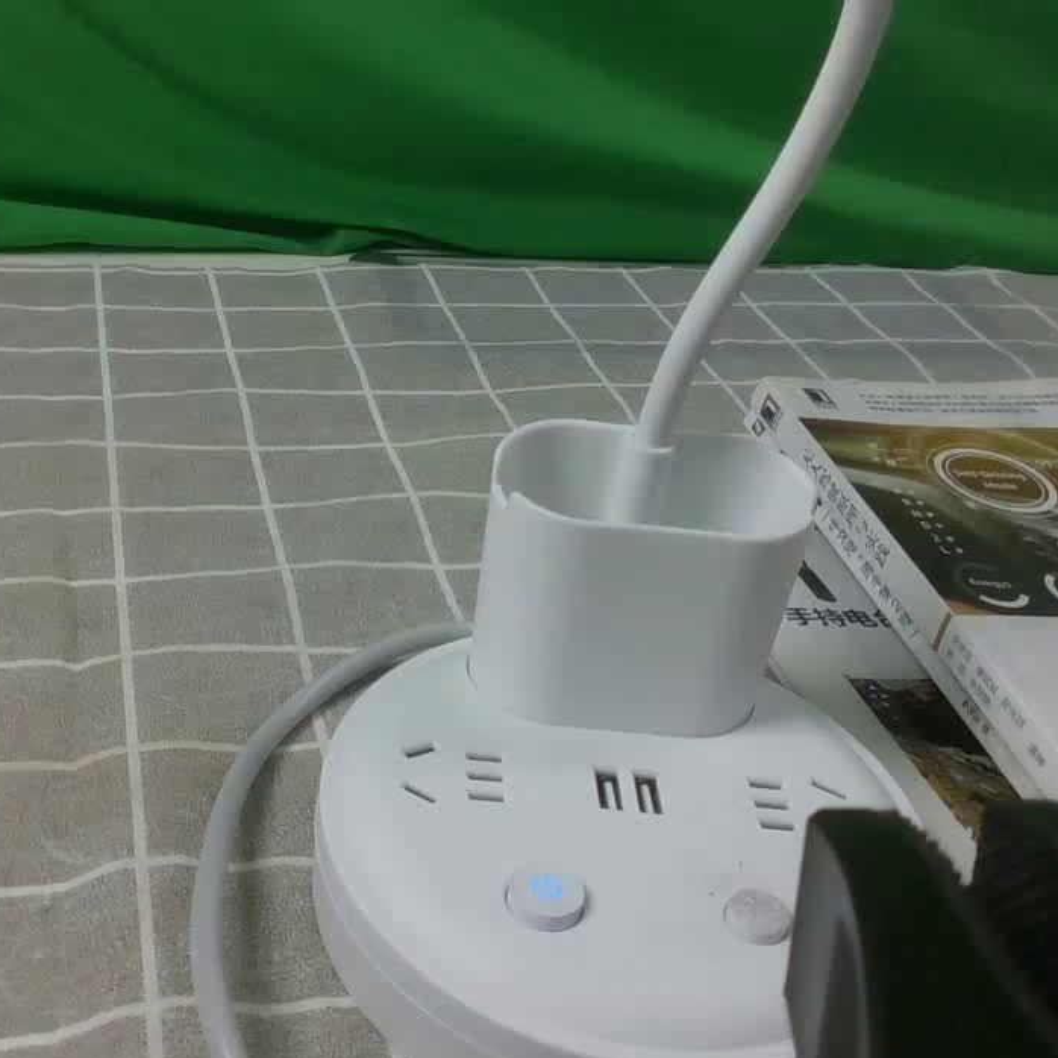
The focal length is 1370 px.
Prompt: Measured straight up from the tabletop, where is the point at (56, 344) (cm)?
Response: 0.0 cm

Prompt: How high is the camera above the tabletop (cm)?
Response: 23.1 cm

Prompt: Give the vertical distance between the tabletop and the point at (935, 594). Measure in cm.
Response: 3.5 cm

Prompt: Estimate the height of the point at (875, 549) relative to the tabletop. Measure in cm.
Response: 3.1 cm

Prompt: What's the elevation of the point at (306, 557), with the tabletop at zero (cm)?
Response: 0.0 cm

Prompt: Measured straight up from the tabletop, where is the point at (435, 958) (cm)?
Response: 2.7 cm

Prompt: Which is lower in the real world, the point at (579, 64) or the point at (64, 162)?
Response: the point at (64, 162)

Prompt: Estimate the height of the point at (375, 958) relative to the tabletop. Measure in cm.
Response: 1.9 cm

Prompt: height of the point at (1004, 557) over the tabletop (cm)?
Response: 3.5 cm

